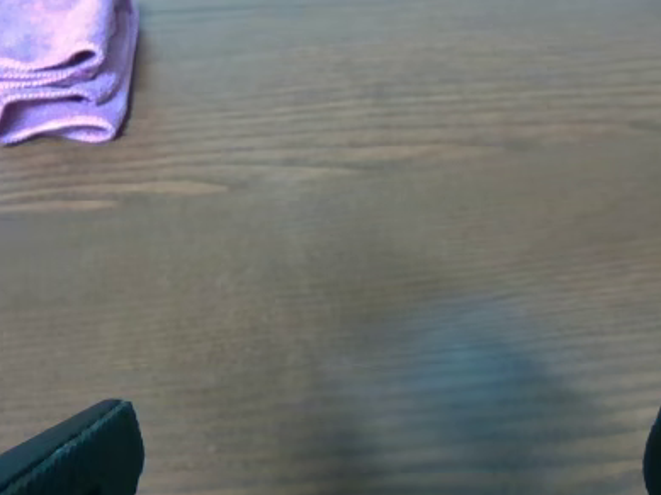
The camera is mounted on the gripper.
Can you tell me how I should move the hand, sideways, vertically and forward or back, to get to the purple cloth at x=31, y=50?
Answer:
The fingertips need to go 217 mm left, 27 mm up and 277 mm forward.
